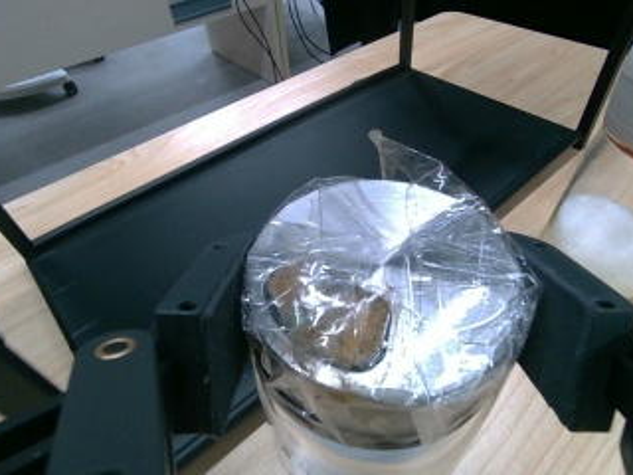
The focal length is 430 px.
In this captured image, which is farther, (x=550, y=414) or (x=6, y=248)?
(x=6, y=248)

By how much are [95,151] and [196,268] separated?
1.717 metres

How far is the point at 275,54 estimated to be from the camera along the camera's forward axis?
5.791ft

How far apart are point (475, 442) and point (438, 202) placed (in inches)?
6.56

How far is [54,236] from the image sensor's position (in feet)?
1.006

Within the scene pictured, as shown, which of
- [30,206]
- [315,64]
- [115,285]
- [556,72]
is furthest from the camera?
[315,64]

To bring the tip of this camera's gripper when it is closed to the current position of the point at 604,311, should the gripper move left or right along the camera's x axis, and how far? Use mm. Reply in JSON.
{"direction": "right", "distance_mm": 33}

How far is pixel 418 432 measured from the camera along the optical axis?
0.222 ft

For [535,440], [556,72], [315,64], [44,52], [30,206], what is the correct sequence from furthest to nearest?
[315,64] > [44,52] > [556,72] > [30,206] > [535,440]

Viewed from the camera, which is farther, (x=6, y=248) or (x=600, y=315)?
(x=6, y=248)

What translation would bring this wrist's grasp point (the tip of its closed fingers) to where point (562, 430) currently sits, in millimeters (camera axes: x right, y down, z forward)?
(111, 90, 98)

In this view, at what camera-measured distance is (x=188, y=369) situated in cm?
7.1

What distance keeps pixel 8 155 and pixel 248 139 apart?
1.618 meters

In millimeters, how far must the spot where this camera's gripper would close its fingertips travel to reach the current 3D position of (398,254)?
31

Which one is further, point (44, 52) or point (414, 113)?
point (44, 52)

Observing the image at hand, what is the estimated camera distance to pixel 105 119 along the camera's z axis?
1.752 m

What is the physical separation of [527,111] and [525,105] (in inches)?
0.46

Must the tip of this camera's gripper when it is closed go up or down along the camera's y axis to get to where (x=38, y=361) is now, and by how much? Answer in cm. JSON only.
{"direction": "down", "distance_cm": 6.5}

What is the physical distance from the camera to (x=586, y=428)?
0.244 ft

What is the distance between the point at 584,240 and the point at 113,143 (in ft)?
5.553

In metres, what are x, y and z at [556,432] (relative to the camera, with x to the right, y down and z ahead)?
(0.121, 0.098, 0.211)

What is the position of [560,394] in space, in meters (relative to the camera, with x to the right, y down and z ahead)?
(0.045, 0.029, 0.077)

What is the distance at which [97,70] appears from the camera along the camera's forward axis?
2118mm

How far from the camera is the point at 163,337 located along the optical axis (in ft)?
0.230

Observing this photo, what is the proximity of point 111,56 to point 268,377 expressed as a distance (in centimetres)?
258.8

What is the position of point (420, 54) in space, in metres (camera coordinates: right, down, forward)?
(0.124, -0.217, 0.505)

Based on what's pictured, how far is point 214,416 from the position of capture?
0.073 metres
